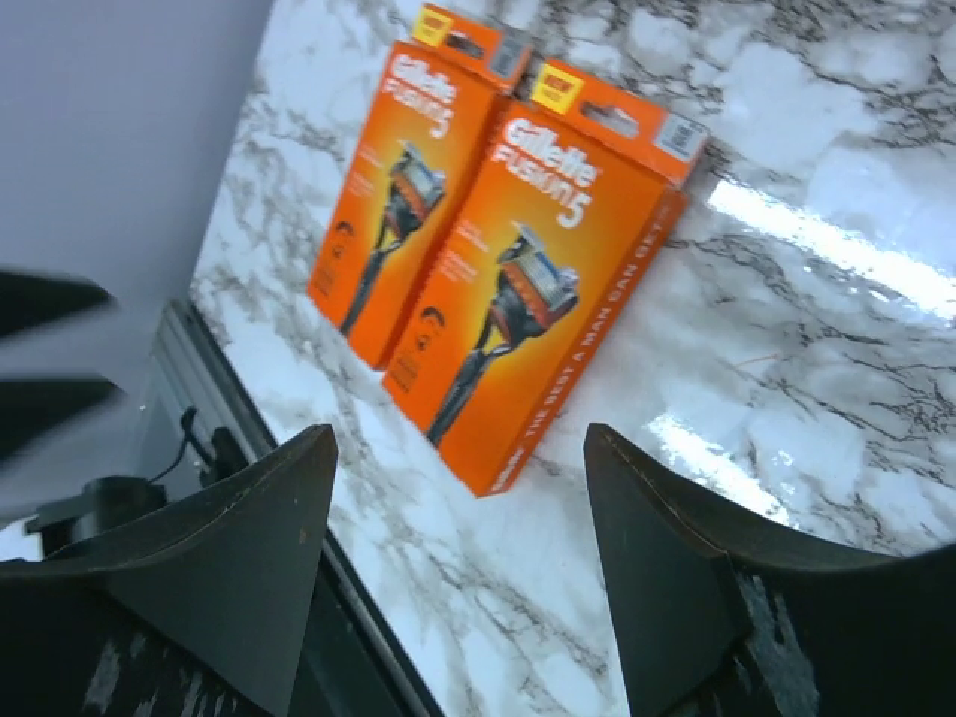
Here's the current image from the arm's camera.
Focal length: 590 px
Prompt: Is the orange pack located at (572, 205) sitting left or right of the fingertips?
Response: Right

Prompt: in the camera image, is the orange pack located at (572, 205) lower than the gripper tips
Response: No

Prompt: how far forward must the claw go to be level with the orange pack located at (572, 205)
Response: 0.144 meters

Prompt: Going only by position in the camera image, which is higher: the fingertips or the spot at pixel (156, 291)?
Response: The spot at pixel (156, 291)

